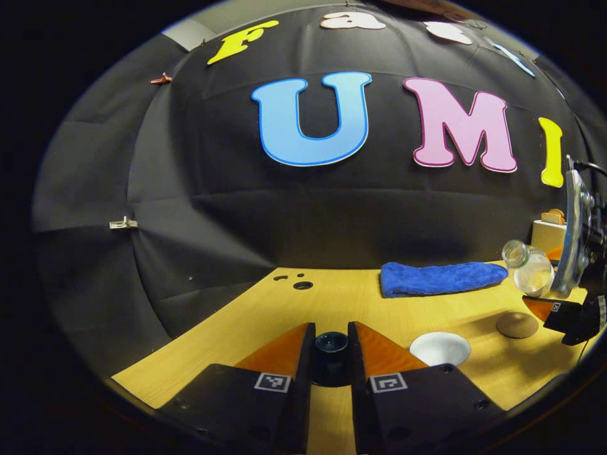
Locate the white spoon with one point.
Can't see any white spoon.
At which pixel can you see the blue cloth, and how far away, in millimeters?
441,277, 415 millimeters
